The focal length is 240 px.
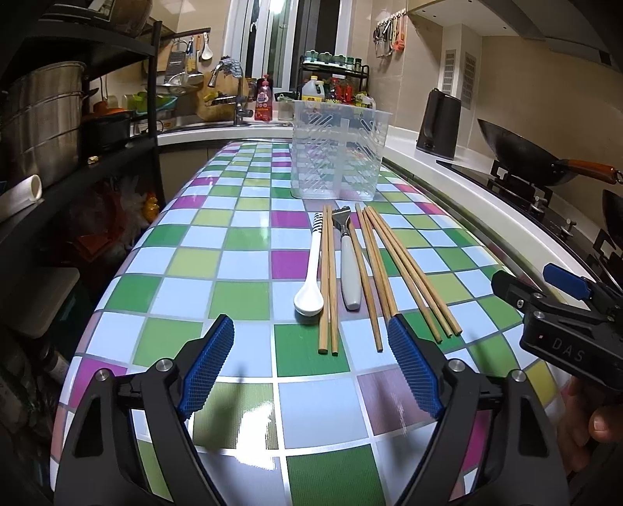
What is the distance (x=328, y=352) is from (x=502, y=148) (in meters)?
0.635

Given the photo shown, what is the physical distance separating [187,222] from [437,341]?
0.301 meters

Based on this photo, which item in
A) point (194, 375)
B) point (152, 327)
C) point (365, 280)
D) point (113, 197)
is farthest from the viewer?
point (113, 197)

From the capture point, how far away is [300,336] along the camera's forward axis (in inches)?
6.41

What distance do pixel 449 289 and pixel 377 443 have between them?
6.78 inches

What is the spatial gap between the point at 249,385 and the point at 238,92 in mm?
1333

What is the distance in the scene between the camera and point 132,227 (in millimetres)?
738

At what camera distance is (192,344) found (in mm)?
82

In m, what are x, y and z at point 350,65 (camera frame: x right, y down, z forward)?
(0.220, -1.078, 1.048)

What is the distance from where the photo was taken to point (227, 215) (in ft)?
0.983

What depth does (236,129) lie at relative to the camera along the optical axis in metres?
0.774

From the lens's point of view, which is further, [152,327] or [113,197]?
[113,197]

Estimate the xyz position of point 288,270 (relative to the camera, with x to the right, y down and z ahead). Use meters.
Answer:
(-0.022, 0.016, 0.223)

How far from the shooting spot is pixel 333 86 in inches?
42.63

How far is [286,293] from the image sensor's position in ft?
0.646

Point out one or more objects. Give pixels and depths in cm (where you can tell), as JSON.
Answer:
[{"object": "white spoon", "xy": [312, 280], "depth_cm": 20.1}, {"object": "checked tabletop", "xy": [218, 296], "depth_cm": 18.3}, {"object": "clear plastic holder", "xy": [339, 156]}, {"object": "white handle", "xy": [349, 269], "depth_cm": 21.5}]

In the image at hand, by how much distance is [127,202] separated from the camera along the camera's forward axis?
718 millimetres

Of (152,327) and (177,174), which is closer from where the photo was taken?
(152,327)
